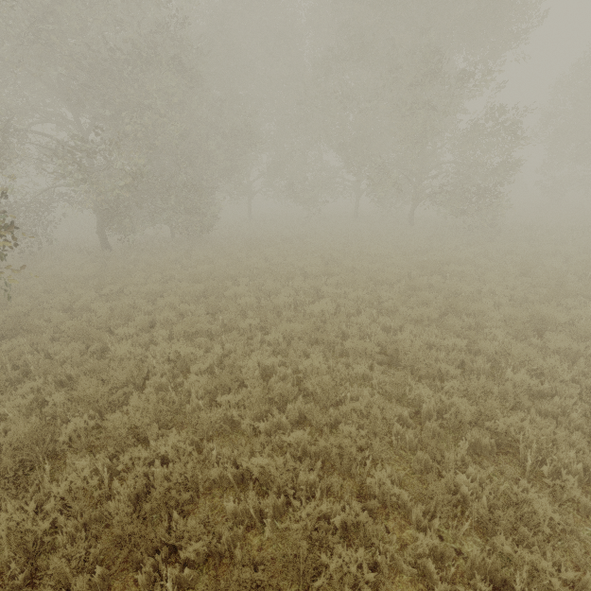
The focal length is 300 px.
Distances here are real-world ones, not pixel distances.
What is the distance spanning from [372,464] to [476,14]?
1922 centimetres

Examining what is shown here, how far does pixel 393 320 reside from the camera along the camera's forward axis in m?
7.87

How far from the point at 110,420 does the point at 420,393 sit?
5.41 meters

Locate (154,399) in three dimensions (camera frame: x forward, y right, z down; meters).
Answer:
(5.15, -2.41, 1.78)

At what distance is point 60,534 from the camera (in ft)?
11.6

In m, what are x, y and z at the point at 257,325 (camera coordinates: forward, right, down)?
(8.64, -1.09, 0.87)

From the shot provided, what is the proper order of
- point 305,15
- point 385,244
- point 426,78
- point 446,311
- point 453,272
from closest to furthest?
point 446,311
point 453,272
point 426,78
point 385,244
point 305,15

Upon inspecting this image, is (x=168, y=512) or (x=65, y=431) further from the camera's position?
(x=65, y=431)

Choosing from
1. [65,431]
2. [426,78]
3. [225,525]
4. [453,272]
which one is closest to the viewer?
[225,525]

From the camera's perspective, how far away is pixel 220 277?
12998 millimetres

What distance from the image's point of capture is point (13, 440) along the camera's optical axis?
4431 millimetres

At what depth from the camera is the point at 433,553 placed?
11.0 ft

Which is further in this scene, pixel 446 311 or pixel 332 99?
pixel 332 99

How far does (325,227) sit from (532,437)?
18434 mm

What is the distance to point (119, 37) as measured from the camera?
1666 centimetres

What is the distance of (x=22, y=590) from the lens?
3310mm

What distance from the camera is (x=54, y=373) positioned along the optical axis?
6.73 meters

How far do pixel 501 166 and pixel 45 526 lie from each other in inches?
824

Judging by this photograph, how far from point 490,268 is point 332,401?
9.65 meters

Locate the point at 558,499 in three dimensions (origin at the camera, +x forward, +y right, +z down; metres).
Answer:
(3.85, 3.33, 2.59)

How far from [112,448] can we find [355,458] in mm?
3568

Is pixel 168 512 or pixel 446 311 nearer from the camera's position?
pixel 168 512

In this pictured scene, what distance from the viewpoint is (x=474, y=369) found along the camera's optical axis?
6.08 meters
